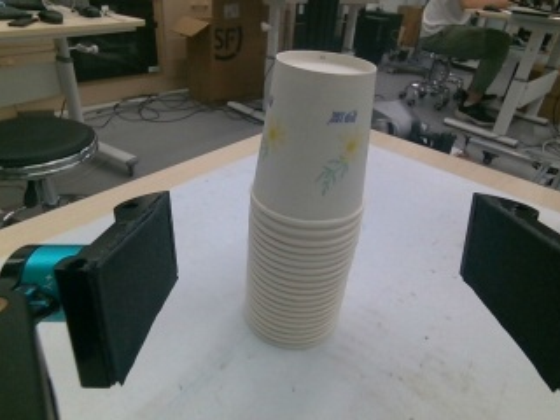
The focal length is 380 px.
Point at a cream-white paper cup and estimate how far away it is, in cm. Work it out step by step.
Location: (308, 177)
Endpoints: (304, 217), (325, 52)
Span in the image = sqrt((325 - 304)^2 + (217 - 52)^2) = 166 px
True span ≈ 9.0 cm
Depth = focal length * true span / span in the image = 380 * 9.0 / 166 = 20.6 cm
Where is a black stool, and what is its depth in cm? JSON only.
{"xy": [23, 147], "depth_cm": 93.3}
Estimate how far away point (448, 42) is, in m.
2.683
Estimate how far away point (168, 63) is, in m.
2.629
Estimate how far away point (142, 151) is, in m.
1.914
